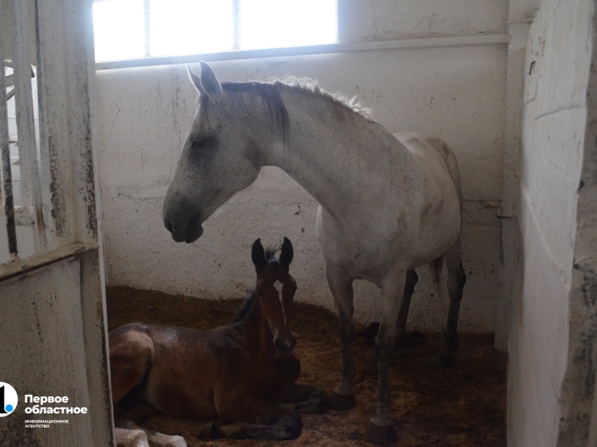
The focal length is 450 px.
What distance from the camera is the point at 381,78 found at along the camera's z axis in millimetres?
3394

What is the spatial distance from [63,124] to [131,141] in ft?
10.1

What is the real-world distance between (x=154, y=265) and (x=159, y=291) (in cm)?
25

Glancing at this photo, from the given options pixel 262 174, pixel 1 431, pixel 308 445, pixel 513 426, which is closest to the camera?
pixel 1 431

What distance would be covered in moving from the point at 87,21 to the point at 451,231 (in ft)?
7.35

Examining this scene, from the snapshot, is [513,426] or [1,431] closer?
[1,431]

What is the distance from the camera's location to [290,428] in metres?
2.22

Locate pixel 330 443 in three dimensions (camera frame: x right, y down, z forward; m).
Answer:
(0.16, 1.07, 2.20)

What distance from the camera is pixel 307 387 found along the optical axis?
2578 millimetres

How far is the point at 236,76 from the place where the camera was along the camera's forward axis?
3690 mm

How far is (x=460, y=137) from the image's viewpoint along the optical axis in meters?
3.33

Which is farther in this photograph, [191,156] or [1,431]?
[191,156]

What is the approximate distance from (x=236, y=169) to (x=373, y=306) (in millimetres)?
1959

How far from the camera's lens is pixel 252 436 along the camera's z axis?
2.19 metres

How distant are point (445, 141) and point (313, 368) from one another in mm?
1886

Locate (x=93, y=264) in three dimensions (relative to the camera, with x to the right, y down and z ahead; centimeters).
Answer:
(-59, 12, 130)

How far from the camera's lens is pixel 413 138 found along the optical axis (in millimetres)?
3007

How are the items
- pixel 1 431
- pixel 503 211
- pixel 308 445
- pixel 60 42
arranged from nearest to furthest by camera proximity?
pixel 1 431, pixel 60 42, pixel 308 445, pixel 503 211

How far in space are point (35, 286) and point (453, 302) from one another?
8.87 ft

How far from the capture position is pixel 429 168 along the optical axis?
8.62 feet

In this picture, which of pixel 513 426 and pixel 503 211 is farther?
pixel 503 211

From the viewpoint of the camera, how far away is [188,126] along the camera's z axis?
3.90m

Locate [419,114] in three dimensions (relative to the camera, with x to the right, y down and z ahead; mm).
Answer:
(897, -813, 3376)
